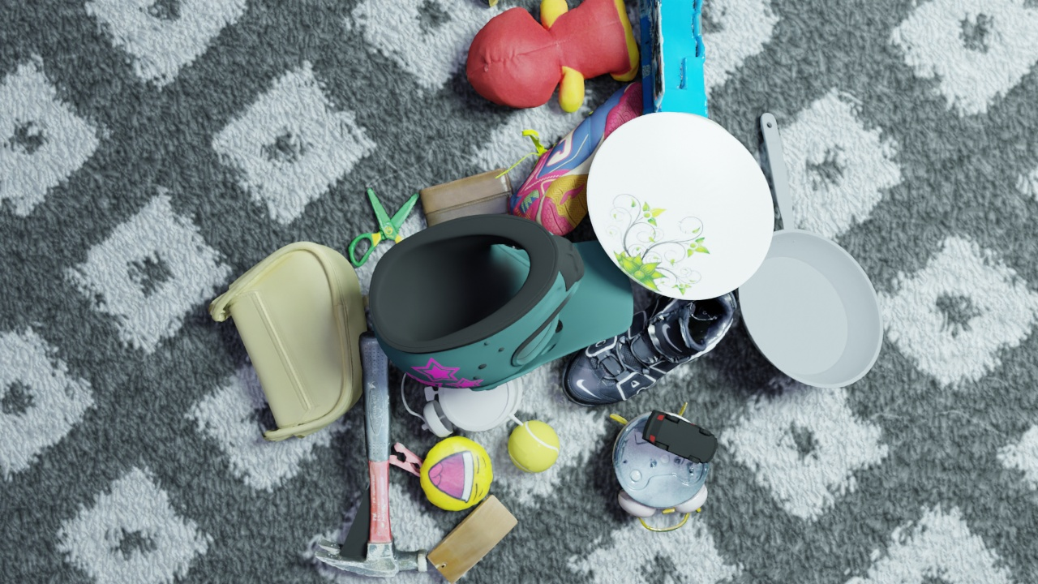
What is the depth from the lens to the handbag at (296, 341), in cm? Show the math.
Edges: (266, 256), (338, 418)
Physical span across the view ~ 22.4 cm
Span in pixels = sqrt((338 - 266)**2 + (418 - 256)**2) = 177 px
Focal length ~ 740 px
Distance from the camera = focal length * physical span / span in pixels = 740 * 22.4 / 177 = 93.6 cm
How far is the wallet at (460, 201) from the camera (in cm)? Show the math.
Edges: (423, 210), (511, 188)
Physical span across the view ~ 11.7 cm
Span in pixels = sqrt((511 - 423)**2 + (210 - 188)**2) = 91 px
Distance from the camera = focal length * physical span / span in pixels = 740 * 11.7 / 91 = 95.1 cm
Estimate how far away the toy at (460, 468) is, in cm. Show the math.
Edges: (456, 435), (456, 510)
Physical span across the view ~ 9.6 cm
Span in pixels = 510 - 435 = 75 px
Distance from the camera = focal length * physical span / span in pixels = 740 * 9.6 / 75 = 94.7 cm
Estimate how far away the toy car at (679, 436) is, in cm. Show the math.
Edges: (646, 422), (715, 451)
Physical span across the view ~ 9.0 cm
Span in pixels = sqrt((715 - 646)**2 + (451 - 422)**2) = 75 px
Distance from the camera = focal length * physical span / span in pixels = 740 * 9.0 / 75 = 88.8 cm
